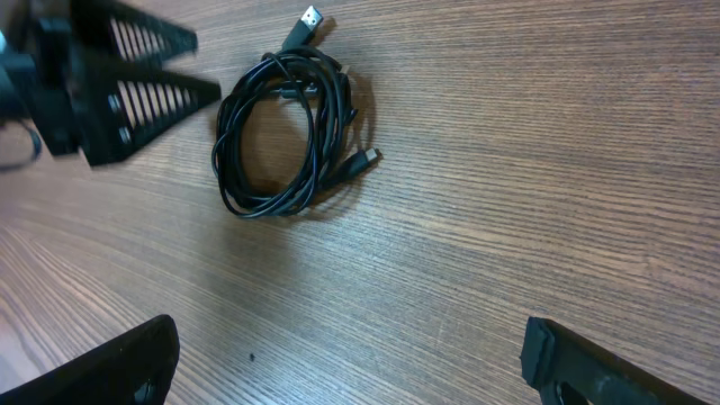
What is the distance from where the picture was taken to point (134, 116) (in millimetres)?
228

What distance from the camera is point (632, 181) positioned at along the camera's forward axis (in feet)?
0.526

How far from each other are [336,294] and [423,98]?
0.430 feet

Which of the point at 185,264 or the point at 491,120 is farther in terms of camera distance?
the point at 185,264

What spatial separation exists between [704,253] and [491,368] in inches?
3.96

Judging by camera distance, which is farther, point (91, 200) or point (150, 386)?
point (91, 200)

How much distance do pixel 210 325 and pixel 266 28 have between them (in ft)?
0.805

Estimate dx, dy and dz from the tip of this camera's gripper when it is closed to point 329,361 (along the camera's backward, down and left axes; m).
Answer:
(-0.127, 0.063, 0.016)

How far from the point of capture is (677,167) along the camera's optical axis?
0.154 metres

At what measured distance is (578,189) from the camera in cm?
17.1

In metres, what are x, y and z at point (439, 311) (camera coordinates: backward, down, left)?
(-0.194, 0.058, -0.044)

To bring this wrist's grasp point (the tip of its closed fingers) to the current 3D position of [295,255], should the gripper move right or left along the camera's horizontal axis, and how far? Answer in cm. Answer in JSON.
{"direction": "left", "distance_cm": 4.1}

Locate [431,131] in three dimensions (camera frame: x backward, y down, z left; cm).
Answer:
(-21.4, -4.1, -4.4)

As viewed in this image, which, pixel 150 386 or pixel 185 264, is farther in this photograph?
pixel 185 264

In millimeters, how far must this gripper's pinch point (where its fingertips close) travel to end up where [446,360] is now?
114

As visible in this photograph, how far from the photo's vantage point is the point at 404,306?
0.670 feet

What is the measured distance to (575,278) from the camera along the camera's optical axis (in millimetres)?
165

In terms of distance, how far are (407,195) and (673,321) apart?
13.0 cm

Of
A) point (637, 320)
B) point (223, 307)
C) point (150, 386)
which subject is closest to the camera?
point (150, 386)

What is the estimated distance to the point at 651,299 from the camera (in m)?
0.150

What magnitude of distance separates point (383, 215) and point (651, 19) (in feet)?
0.528

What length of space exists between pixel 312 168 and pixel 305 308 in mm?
91

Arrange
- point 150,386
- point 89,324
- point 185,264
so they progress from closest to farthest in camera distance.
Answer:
point 150,386 → point 185,264 → point 89,324

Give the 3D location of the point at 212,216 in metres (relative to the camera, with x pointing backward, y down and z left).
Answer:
(-0.300, 0.012, 0.119)

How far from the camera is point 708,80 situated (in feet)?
0.503

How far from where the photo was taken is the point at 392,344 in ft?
0.669

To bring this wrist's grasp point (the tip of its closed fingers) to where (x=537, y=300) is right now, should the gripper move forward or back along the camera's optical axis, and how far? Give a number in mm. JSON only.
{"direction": "forward", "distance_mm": 77}
